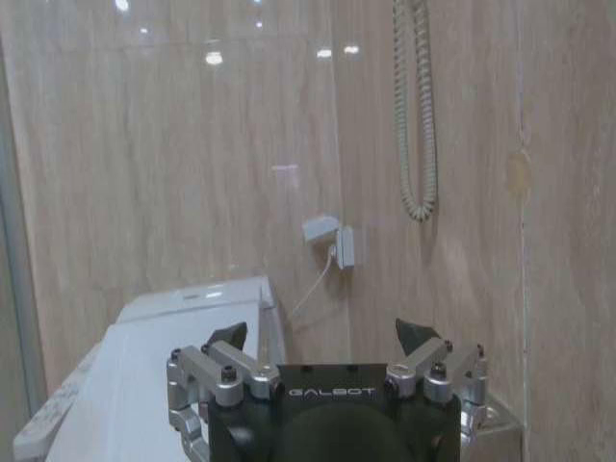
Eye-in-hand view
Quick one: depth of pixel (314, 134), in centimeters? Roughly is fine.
110 cm

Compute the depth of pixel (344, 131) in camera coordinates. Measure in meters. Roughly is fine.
1.03 m

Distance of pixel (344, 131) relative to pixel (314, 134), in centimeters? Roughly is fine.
12 cm

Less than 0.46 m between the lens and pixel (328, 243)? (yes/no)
No

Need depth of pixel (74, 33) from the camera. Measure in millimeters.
1014 mm

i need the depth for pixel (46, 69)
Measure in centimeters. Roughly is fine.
101 cm

